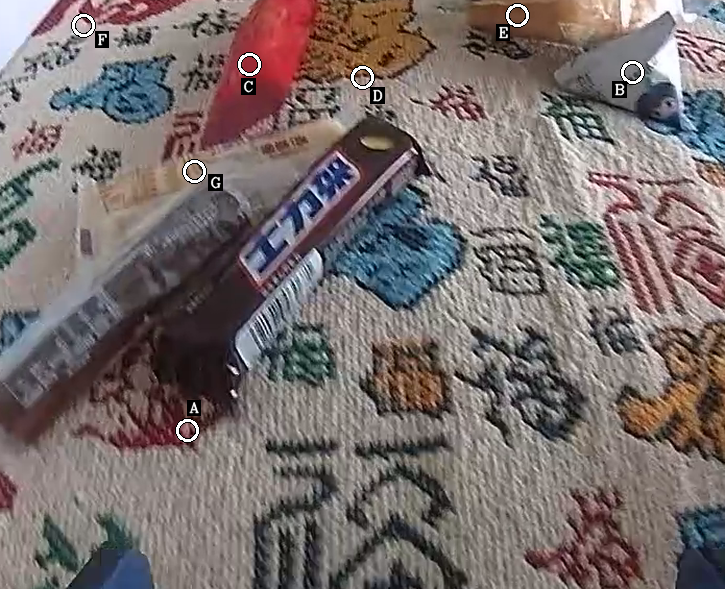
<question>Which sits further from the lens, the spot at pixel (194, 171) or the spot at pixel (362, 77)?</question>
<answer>the spot at pixel (362, 77)</answer>
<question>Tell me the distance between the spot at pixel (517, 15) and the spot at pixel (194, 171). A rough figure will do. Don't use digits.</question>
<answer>six inches</answer>
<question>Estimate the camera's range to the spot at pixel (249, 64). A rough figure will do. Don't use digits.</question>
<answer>nine inches</answer>
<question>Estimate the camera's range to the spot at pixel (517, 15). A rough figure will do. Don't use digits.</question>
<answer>ten inches</answer>
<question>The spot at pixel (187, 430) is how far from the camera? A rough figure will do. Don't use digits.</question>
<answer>six inches</answer>
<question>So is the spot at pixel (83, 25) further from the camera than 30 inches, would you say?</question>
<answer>no</answer>
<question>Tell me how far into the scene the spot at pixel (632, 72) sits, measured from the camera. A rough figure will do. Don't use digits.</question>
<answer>ten inches</answer>
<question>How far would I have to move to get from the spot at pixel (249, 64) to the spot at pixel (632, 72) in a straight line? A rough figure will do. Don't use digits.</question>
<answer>six inches</answer>
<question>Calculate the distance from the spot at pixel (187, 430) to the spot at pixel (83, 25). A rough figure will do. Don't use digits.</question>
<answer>ten inches</answer>
